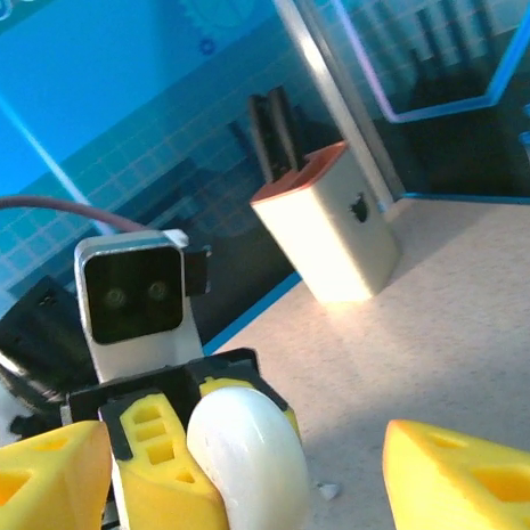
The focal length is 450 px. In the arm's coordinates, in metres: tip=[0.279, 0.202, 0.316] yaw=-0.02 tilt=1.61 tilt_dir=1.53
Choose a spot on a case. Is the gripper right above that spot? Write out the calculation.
Case: pixel (250, 479)
Where the gripper would land: below the picture
Error right in the picture ≈ -0.014 m
Error up in the picture ≈ 0.017 m
Picture right, in the arm's axes = (cos(yaw), sin(yaw)) = (cos(-0.02), sin(-0.02)) = (1.000, -0.020)
Picture up, in the arm's axes = (-sin(yaw), cos(yaw)) = (0.020, 1.000)
Move = error right × picture right + error up × picture up = -0.014 × (1.000, -0.020) + 0.017 × (0.020, 1.000) = (-0.014, 0.017) m
Target = tip + move = (0.279, 0.202) + (-0.014, 0.017) = (0.265, 0.219) m
Length of the move = √((-0.014)² + 0.017²) = 0.022 m
Lined up (within 0.02 m)? 0.022 ≥ 0.02, so no
